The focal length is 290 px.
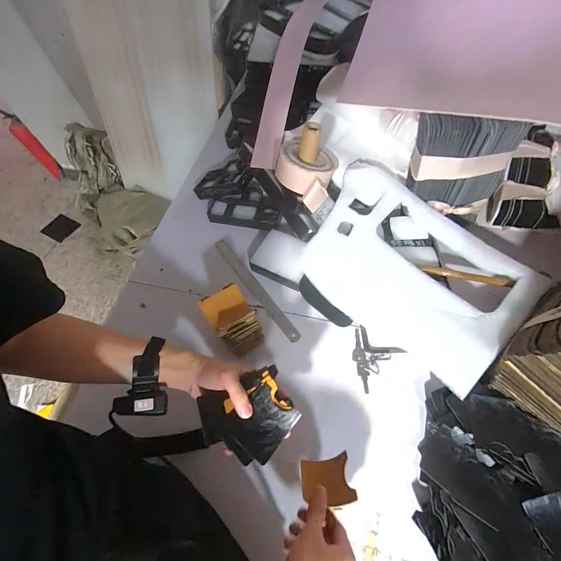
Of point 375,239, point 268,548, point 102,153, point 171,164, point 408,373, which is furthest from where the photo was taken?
point 102,153

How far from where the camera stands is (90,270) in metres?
1.69

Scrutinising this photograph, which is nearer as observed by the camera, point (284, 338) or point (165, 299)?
point (284, 338)

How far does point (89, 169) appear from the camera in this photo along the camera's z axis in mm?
1649

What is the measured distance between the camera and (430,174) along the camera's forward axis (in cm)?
58.9

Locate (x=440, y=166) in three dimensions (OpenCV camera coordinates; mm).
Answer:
(318, -227, 570)

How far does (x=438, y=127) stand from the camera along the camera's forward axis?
1.696 ft

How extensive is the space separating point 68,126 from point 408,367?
2054mm

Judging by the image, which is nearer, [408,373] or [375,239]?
[408,373]

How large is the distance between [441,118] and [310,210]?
0.30 m

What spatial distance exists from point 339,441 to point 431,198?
54.5 cm

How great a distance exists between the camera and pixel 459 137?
0.52 m

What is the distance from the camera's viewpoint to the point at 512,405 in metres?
0.48

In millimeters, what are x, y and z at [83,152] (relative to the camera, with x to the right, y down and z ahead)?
(-1081, -701, 1568)

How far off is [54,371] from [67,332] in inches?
2.14

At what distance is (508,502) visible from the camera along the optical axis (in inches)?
16.32

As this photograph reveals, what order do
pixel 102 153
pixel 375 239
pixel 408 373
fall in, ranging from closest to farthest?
pixel 408 373 → pixel 375 239 → pixel 102 153

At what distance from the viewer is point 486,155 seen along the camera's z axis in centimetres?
54.5

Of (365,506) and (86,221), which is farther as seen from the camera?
(86,221)

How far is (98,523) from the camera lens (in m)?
0.28

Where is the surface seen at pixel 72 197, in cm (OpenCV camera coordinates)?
(-142.5, -56.8, 196.0)

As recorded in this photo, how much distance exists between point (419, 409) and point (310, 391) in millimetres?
196

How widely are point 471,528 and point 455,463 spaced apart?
0.08m
